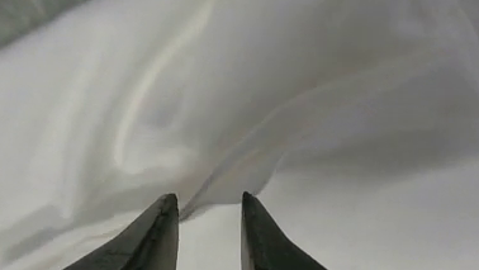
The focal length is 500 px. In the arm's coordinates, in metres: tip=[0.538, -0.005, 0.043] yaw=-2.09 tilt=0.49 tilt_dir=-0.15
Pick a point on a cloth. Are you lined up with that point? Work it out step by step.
Cloth: pixel (385, 53)
Where the gripper would land: (222, 174)
Gap right in the picture ≈ 0.048 m
Gap up in the picture ≈ 0.043 m
Picture right, in the arm's axes = (cos(yaw), sin(yaw)) = (cos(-2.09), sin(-2.09)) = (-0.496, -0.868)
Picture up, in the arm's axes = (-sin(yaw), cos(yaw)) = (0.868, -0.496)
Move = gap right × picture right + gap up × picture up = 0.048 × (-0.496, -0.868) + 0.043 × (0.868, -0.496) = (0.014, -0.063) m
Target = tip + move = (0.538, -0.005) + (0.014, -0.063) = (0.552, -0.068) m
Distance to move = √(0.014² + (-0.063)²) = 0.065 m
Lined up (within 0.02 m)? 0.065 ≥ 0.02, so no
